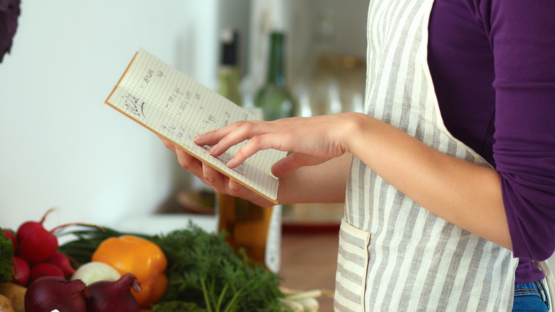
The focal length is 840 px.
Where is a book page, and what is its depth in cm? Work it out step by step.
Pixel: (189, 117)
Edge pixels: (125, 72), (277, 183)
Size in the image = √((277 − 125)² + (183 − 72)²) = 188 px
Real size ≈ 17.8 cm
Distance = focal length × real size / size in the image = 840 × 17.8 / 188 = 79.5 cm
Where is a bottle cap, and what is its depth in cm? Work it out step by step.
Pixel: (229, 46)
Edge pixels: (228, 64), (230, 28)
Size in the image = √((230 − 228)² + (64 − 28)²) = 36 px
Real size ≈ 7.0 cm
Distance = focal length × real size / size in the image = 840 × 7.0 / 36 = 163.3 cm
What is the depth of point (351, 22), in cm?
215.0
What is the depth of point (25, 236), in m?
0.88
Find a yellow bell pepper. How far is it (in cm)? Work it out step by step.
Pixel: (136, 264)
Edge pixels: (107, 238), (165, 291)
Size in the image = √((165 − 107)² + (291 − 238)²) = 79 px
Real size ≈ 9.4 cm
Distance = focal length × real size / size in the image = 840 × 9.4 / 79 = 99.9 cm
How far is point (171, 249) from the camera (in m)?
1.06
